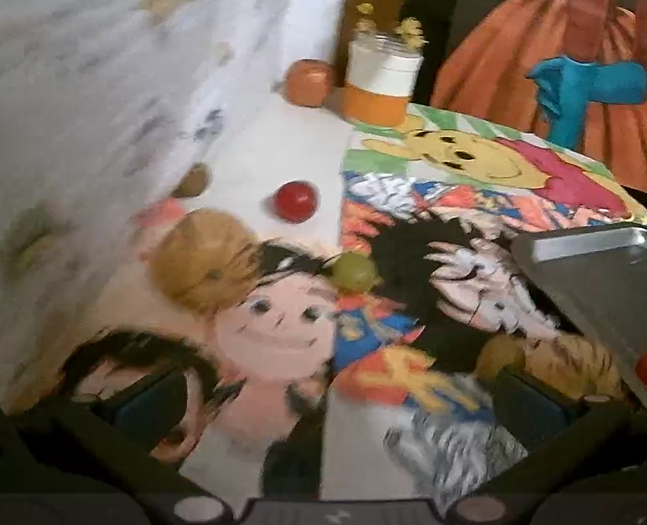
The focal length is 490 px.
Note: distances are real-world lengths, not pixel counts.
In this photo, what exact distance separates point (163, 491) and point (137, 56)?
17.8cm

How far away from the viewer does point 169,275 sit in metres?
0.23

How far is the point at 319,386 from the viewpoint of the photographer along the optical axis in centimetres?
22.5

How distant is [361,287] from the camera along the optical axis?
0.918 feet

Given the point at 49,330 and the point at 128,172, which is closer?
the point at 49,330

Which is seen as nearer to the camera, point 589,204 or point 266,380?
point 266,380

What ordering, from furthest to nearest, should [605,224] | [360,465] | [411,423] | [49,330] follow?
[605,224] > [411,423] > [360,465] > [49,330]

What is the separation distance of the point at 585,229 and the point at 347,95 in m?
0.31

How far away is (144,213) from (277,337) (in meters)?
0.10

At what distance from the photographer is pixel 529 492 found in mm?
60

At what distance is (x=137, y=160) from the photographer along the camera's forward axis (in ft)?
0.70

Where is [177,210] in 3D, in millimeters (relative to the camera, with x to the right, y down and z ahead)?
(-96, -34, 308)

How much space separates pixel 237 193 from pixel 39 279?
0.23 m

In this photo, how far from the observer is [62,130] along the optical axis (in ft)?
0.47

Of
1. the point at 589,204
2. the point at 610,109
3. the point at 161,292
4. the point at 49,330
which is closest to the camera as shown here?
the point at 49,330

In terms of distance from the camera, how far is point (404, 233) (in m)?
0.36

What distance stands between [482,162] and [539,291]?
23.5cm

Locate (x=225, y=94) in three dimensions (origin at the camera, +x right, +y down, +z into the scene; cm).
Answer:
(-7.0, -11.9, 32.6)

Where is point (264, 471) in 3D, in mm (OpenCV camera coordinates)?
(-24, 84, 181)

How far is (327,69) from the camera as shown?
21.59 inches

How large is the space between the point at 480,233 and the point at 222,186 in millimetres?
211

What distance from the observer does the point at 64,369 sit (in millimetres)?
193

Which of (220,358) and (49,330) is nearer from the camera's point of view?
(49,330)
